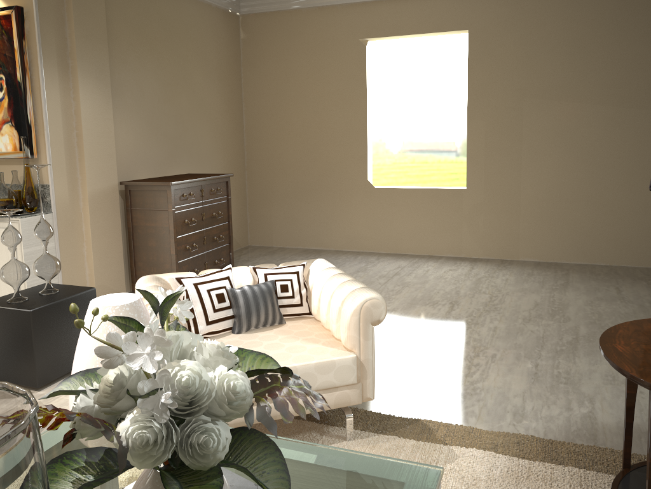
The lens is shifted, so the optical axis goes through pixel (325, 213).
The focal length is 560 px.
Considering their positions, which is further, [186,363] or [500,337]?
[500,337]

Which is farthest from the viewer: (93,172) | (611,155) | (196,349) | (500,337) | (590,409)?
(611,155)

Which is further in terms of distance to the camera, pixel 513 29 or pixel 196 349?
pixel 513 29

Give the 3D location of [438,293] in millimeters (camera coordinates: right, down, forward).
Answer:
(780, 545, 3893)

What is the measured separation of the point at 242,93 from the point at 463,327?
3378 millimetres

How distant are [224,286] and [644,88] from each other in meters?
3.77

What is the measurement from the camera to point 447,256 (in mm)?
5021

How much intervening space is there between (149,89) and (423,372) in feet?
9.62

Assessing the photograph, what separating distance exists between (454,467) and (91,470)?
123 centimetres

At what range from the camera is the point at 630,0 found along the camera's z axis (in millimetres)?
4274

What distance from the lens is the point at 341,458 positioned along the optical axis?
7.20 m

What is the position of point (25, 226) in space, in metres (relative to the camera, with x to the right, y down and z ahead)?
(-1.73, 0.07, 3.25)

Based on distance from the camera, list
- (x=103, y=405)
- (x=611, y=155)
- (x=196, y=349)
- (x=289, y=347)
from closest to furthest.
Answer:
1. (x=103, y=405)
2. (x=196, y=349)
3. (x=289, y=347)
4. (x=611, y=155)

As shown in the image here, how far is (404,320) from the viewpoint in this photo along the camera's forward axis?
3.34 metres

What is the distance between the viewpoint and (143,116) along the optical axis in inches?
165

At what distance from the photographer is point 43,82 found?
10.9 ft

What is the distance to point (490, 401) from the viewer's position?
232 cm

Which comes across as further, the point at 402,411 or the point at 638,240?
the point at 638,240

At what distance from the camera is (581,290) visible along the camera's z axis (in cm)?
389

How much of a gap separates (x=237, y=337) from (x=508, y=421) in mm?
1085

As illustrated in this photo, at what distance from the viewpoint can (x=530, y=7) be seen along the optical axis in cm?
453

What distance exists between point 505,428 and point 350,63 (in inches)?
147

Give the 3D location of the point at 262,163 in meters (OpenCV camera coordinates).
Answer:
(-0.62, -0.50, 5.57)
